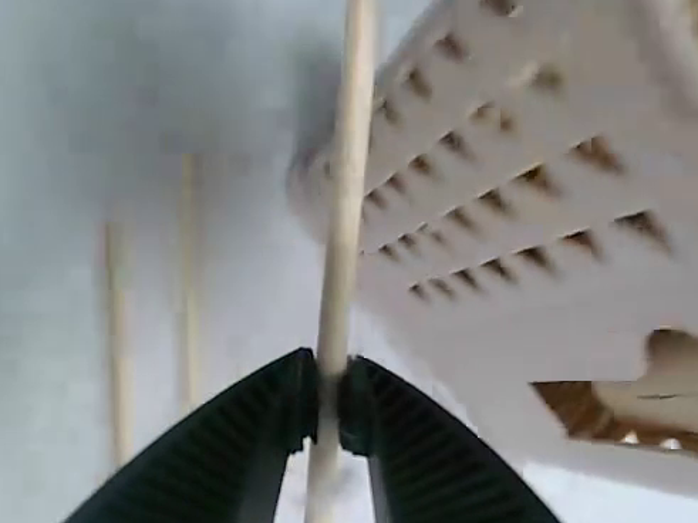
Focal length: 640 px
Of the point at [447, 348] and the basket seen at [526, 354], which lies nearer to the camera? Use a full sentence.

Between the point at [447, 348] and the basket seen at [526, 354], the lens is nearest to the basket seen at [526, 354].

I'm checking: the point at [545, 272] further than 0.3m from the camera? Yes or no?

No

What's the depth of the point at [276, 202] in this frame? Roughly is fine. Use a full sentence.

The point at [276, 202] is at a depth of 0.22m.

Does the point at [67, 311] sit beyond the 0.1m mark from the camera? Yes or no?

Yes

What distance is the point at [488, 37] from the camera at? Roughly is fine. Use a full sentence.

From the lens, the point at [488, 37] is about 0.11m away.

Range to the point at [81, 424]? Roughly is fine. Use a full sentence.

The point at [81, 424] appears at a camera distance of 0.19m.

From the camera, how far is the point at [242, 246]? Roughly is fine. Use a full sentence.

The point at [242, 246] has a depth from the camera of 0.22m.

